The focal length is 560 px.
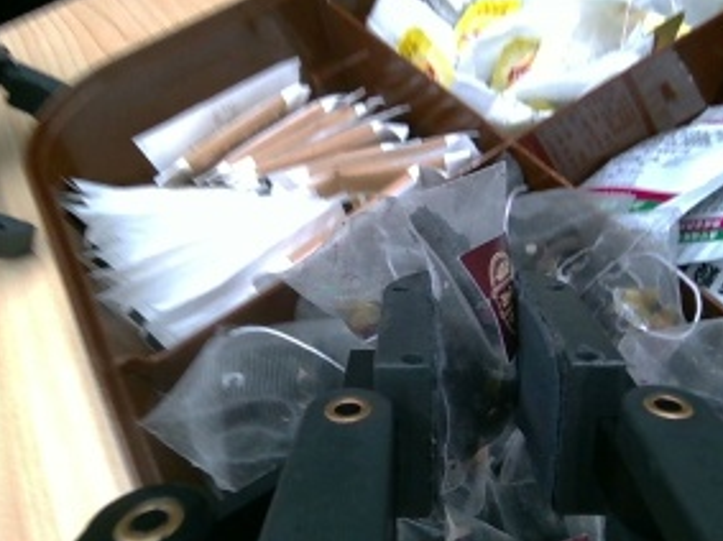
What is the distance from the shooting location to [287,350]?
138mm

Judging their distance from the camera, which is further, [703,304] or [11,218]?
[11,218]

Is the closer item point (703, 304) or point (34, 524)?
point (703, 304)

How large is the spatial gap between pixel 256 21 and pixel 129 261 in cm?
11.8

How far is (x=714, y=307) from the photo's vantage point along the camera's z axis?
0.391 feet

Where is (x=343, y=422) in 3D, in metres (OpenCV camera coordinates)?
(-0.002, 0.019, 0.068)

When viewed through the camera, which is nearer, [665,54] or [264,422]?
[264,422]

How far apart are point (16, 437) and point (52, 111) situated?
0.116 meters

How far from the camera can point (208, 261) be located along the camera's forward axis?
162 mm

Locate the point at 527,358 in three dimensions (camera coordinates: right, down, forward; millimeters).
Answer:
(28, 15, 91)

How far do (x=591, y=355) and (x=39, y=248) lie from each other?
0.846 feet

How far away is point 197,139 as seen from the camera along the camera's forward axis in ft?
0.726

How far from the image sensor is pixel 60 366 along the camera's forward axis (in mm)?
224

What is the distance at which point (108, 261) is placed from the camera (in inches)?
6.77

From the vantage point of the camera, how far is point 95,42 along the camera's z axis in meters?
0.364

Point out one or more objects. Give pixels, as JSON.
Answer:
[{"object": "tea bag", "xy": [486, 284]}]

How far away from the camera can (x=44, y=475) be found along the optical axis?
0.645 ft

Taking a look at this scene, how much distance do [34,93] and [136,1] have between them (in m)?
0.136
